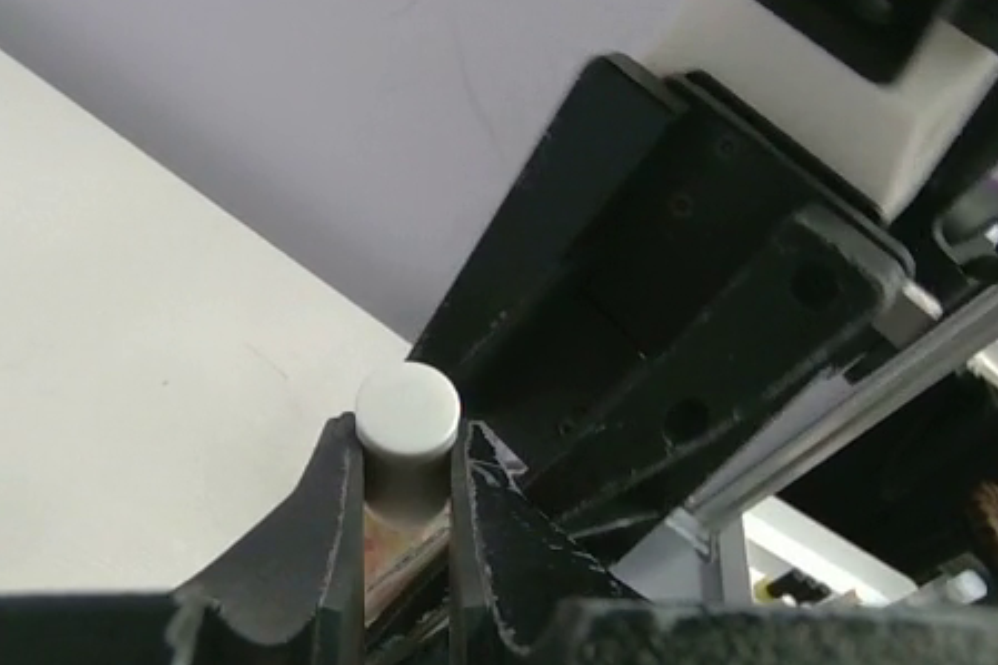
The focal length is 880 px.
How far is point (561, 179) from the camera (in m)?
0.176
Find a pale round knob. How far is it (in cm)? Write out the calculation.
Pixel: (410, 405)
Opposite edges: (363, 444), (454, 444)
Span in pixels = 454 - 363 = 91 px
True span ≈ 1.3 cm
Distance from the camera = focal length × true span / span in pixels = 880 × 1.3 / 91 = 12.6 cm
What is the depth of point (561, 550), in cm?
9.0
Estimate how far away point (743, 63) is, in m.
0.172
